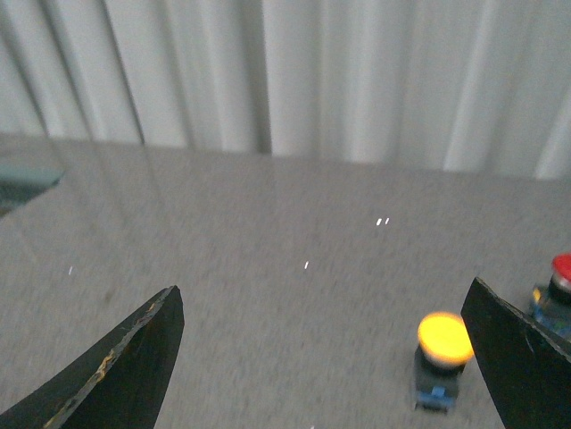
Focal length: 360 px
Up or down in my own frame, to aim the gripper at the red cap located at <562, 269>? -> down
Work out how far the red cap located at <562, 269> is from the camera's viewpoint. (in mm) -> 275
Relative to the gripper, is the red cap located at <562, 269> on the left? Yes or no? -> no
